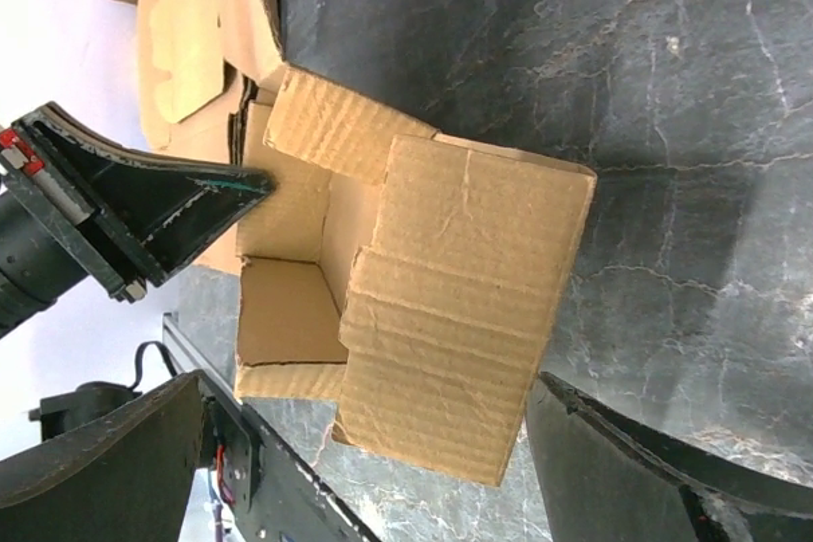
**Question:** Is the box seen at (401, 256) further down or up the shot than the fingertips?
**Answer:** up

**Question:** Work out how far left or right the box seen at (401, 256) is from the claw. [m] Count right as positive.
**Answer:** 0.010

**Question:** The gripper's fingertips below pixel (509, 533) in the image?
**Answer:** no

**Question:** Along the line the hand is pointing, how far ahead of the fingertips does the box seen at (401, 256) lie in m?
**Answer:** 0.019

